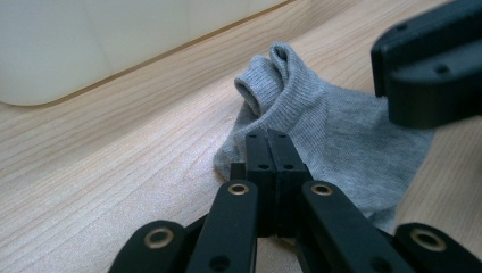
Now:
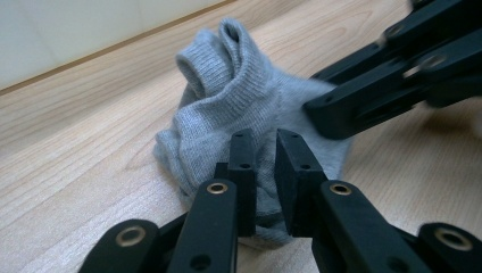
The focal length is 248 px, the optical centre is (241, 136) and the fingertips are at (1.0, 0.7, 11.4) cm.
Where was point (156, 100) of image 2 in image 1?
[205, 111]
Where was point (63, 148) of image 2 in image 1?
[121, 157]
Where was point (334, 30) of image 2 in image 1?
[370, 42]
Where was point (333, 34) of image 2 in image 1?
[369, 47]
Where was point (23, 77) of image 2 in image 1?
[79, 86]
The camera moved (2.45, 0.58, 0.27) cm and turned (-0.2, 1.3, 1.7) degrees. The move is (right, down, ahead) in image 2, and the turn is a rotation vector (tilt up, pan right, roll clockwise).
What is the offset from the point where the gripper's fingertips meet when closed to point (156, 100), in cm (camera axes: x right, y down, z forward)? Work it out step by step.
Same point in image 1: (205, 111)
Lens distortion: small
Corrected for the turn = (205, 111) rotated by (0.2, -1.3, -1.7) degrees = (198, 111)
Shift in x = 198 - 156 = 42 px
Pixels from centre = 198 - 241 = -43 px
Depth = (focal length · move right - pixels from centre · move ahead) / shift = (248 · 2.45 - (-43) · 0.27) / 42 = (607.6 - (-11.61)) / 42 = 619.21 / 42 = 14.7 cm
Right of the camera = (x - centre x) · depth / focal length = (156 - 241) · 14.7 / 248 = -5.0 cm
Down from the camera = (y - centre y) · depth / focal length = (100 - 136) · 14.7 / 248 = -2.1 cm
From the fingertips = (right, down, depth) - fingertips = (-5.0, -2.1, 14.7) - (1.0, 0.7, 11.4) = (-6.0, -2.8, 3.3) cm
Between the fingers? no
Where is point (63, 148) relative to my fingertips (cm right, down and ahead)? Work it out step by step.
Same point in image 1: (121, 157)
Lens distortion: small
Corrected for the turn = (121, 157) rotated by (0.2, -1.3, -1.7) degrees = (115, 160)
Shift in x = 115 - 63 = 52 px
Pixels from centre = 115 - 241 = -126 px
Depth = (focal length · move right - pixels from centre · move ahead) / shift = (248 · 2.45 - (-126) · 0.27) / 52 = (607.6 - (-34.02)) / 52 = 641.62 / 52 = 12.3 cm
Right of the camera = (x - centre x) · depth / focal length = (63 - 241) · 12.3 / 248 = -8.8 cm
Down from the camera = (y - centre y) · depth / focal length = (148 - 136) · 12.3 / 248 = 0.6 cm
From the fingertips = (right, down, depth) - fingertips = (-8.8, 0.6, 12.3) - (1.0, 0.7, 11.4) = (-9.8, -0.1, 0.9) cm
Between the fingers? no
